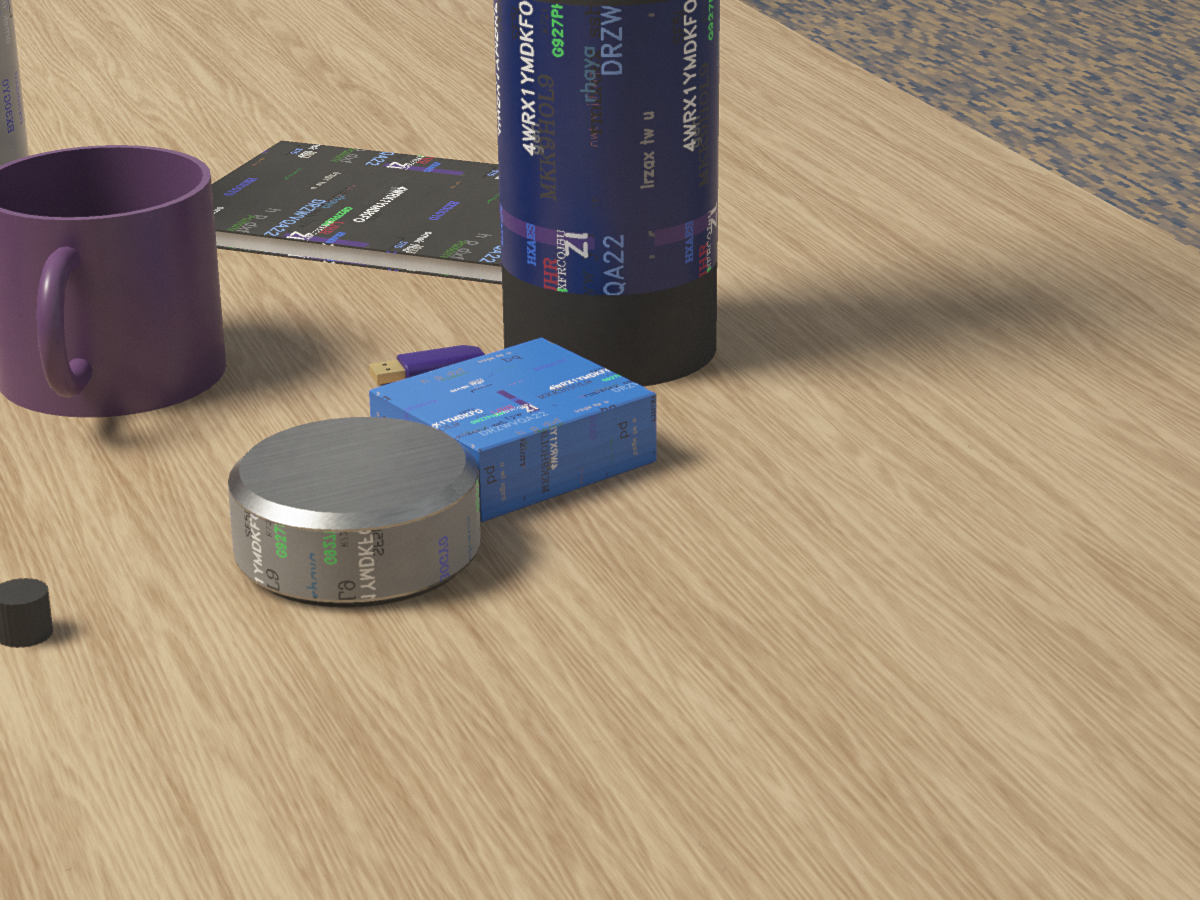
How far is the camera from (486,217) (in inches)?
45.08

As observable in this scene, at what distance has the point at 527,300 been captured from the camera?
98.6cm

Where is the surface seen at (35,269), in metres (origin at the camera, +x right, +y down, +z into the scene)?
(-0.215, -0.069, 0.944)

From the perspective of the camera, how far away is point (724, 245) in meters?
1.135

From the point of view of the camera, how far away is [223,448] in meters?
0.939

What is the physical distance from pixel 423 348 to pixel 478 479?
0.613 feet

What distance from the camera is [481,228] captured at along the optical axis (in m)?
1.132

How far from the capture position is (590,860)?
0.688 metres

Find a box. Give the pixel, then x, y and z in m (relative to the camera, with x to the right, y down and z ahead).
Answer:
[531,420], at (-0.025, -0.011, 0.889)

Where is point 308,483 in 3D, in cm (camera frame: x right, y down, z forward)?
(-9.7, 1.1, 82.9)

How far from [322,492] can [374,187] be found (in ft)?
1.277

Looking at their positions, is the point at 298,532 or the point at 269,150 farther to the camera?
the point at 269,150

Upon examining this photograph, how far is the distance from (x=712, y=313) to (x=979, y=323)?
12.1cm

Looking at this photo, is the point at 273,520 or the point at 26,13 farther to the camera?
the point at 26,13

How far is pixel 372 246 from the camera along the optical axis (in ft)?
3.647

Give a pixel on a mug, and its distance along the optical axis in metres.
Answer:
(108, 281), 0.945 metres

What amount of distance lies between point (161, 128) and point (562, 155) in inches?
16.59

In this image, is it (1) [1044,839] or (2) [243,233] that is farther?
(2) [243,233]

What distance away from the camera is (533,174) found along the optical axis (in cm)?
96.1
